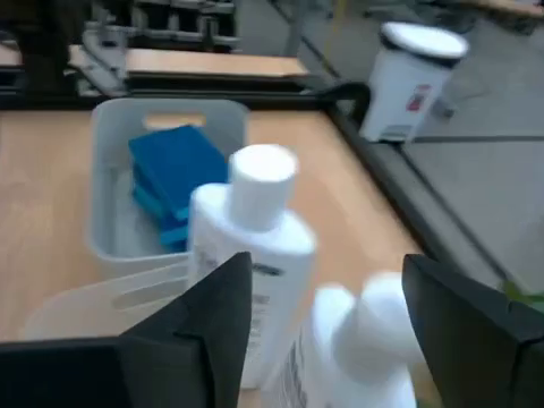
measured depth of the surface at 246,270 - 9.3 centimetres
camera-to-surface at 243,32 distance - 292.4 centimetres
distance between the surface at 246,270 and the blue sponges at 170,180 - 23.1 centimetres
